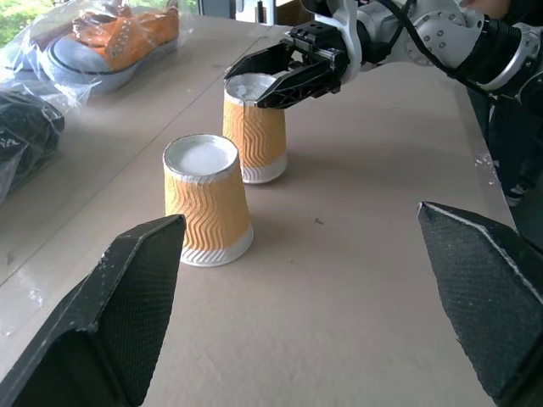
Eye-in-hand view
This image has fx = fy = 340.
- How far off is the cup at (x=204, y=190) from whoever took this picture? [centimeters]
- 22.4cm.
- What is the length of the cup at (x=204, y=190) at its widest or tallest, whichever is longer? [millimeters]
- 103mm.
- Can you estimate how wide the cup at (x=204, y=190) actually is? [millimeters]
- 59mm.
